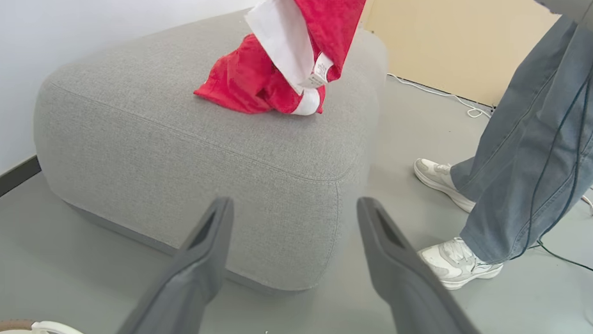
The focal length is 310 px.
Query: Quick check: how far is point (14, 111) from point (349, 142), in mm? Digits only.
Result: 693
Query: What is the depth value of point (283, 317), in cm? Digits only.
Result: 60.5
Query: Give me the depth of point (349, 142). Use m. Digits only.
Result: 0.498
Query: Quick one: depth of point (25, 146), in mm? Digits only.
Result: 696
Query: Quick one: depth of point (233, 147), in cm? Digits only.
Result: 43.2
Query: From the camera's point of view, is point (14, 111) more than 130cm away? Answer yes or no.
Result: No
